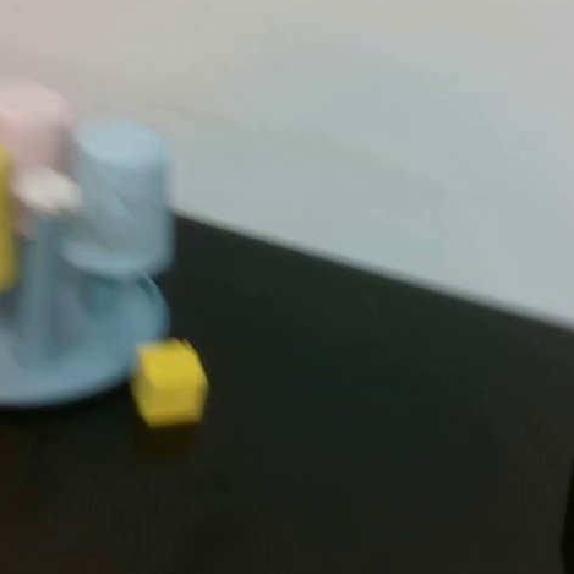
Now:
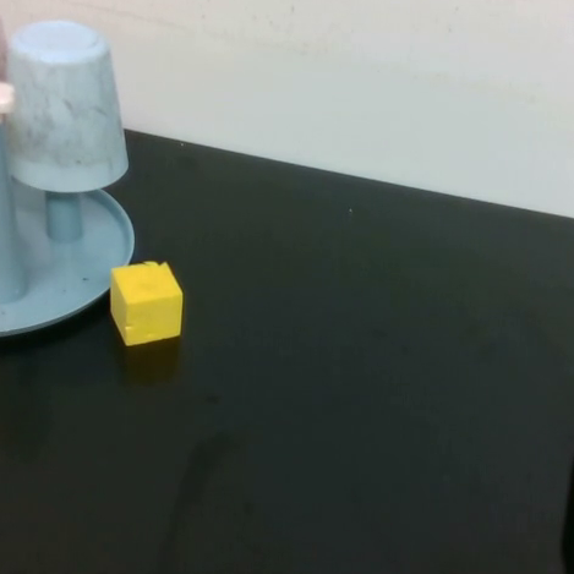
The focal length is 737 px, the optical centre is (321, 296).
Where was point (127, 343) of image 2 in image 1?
[145, 424]
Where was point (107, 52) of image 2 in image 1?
[165, 155]
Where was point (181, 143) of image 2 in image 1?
[218, 230]
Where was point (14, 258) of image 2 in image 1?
[50, 332]
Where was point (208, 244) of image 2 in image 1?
[232, 331]
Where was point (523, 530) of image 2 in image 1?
out of view
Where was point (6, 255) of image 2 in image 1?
[44, 328]
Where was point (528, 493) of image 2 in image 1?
out of view
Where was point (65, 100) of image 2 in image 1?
[121, 196]
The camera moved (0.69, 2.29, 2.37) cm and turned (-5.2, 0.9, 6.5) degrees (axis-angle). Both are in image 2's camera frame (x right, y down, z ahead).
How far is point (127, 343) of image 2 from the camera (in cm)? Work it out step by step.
Match in image 1: (145, 424)
Lens distortion: small
Without the rotation = (145, 424) rotated by (5.2, -0.9, -6.5) degrees = (147, 376)
Disparity in y = 376 − 343 = 33 px
Pixels from centre = 376 − 296 = 80 px
Depth = (focal length × move down − pixels from centre × move ahead) ÷ disparity = (737 × 2.29 − 80 × 2.37) ÷ 33 = (1687.73 − 189.6) ÷ 33 = 1498.13 ÷ 33 = 45.4 cm
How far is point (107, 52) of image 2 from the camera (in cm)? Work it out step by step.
Match in image 1: (165, 155)
Lens distortion: small
Without the rotation = (165, 155) rotated by (5.2, -0.9, -6.5) degrees = (130, 104)
Disparity in y = 104 − 52 = 52 px
Pixels from centre = 104 − 296 = -192 px
Depth = (focal length × move down − pixels from centre × move ahead) ÷ disparity = (737 × 2.29 − (-192) × 2.37) ÷ 52 = (1687.73 − (-455.04)) ÷ 52 = 2142.77 ÷ 52 = 41.2 cm
